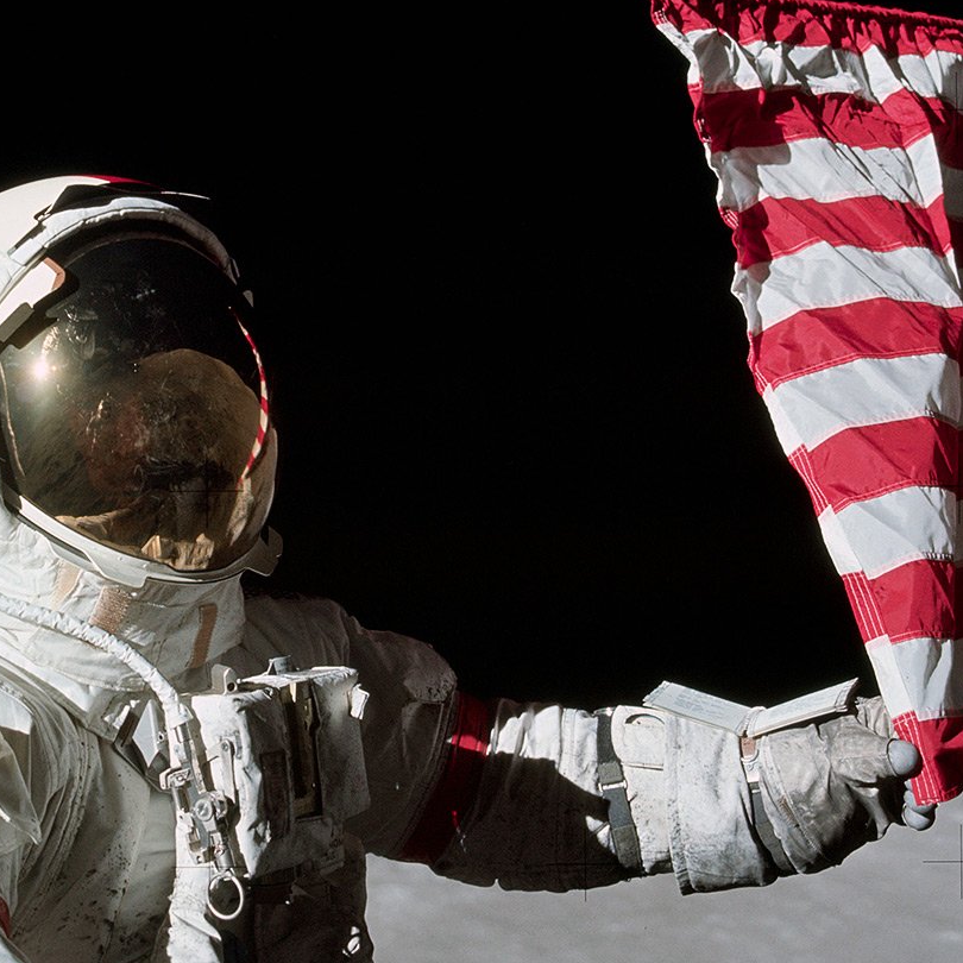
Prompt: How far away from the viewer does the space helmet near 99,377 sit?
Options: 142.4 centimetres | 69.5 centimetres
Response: 142.4 centimetres

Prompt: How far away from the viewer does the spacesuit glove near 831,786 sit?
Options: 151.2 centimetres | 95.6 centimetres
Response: 151.2 centimetres

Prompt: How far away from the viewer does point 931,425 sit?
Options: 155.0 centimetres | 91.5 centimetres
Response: 155.0 centimetres

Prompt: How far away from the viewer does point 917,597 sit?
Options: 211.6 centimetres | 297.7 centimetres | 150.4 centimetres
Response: 150.4 centimetres

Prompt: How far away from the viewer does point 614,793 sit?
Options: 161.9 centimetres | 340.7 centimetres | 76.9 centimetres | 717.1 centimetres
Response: 161.9 centimetres

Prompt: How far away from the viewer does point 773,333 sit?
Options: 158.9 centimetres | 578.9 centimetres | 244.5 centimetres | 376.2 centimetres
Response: 158.9 centimetres

